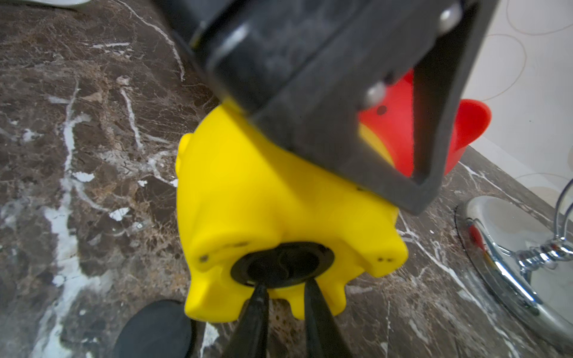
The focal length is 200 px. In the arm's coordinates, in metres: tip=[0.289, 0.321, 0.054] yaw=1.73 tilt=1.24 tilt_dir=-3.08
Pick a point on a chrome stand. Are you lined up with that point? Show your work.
Chrome stand: pixel (520, 256)
Going straight down, the gripper lands at: (286, 292)
Gap right in the picture ≈ 0.247 m
Gap up in the picture ≈ 0.058 m
Picture right, in the arm's axes = (cos(yaw), sin(yaw)) = (cos(1.73), sin(1.73)) = (-0.159, 0.987)
Picture up, in the arm's axes = (-sin(yaw), cos(yaw)) = (-0.987, -0.159)
Move = gap right × picture right + gap up × picture up = 0.247 × (-0.159, 0.987) + 0.058 × (-0.987, -0.159) = (-0.097, 0.235) m
Target = tip + move = (0.289, 0.321) + (-0.097, 0.235) = (0.192, 0.556) m
Length of the move = √((-0.097)² + 0.235²) = 0.254 m
Lined up (within 0.02 m)? 0.254 ≥ 0.02, so no
